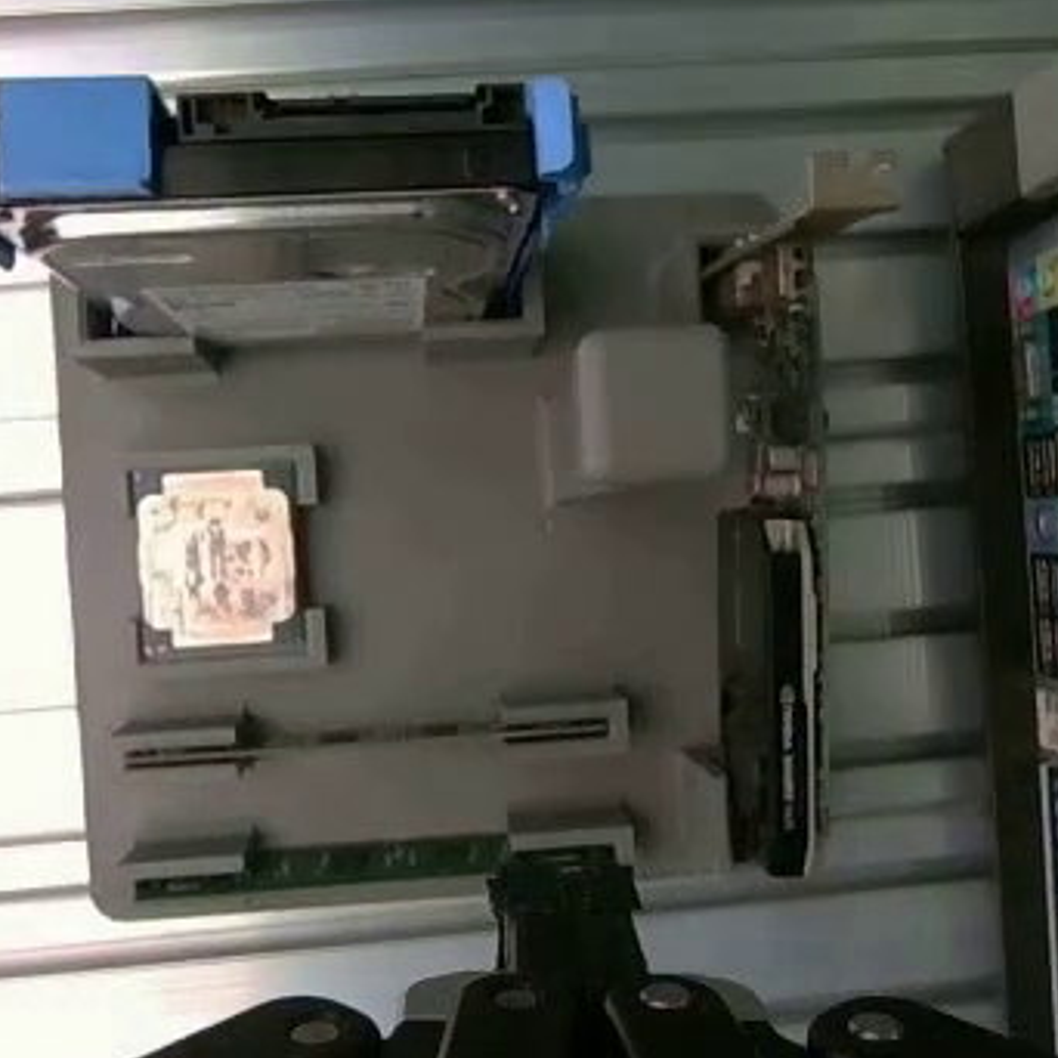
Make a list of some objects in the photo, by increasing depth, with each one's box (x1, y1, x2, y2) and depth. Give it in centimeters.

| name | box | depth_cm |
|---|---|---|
| CPU processor | [127, 449, 322, 665] | 34.5 |
| green RAM module | [136, 835, 613, 900] | 35.0 |

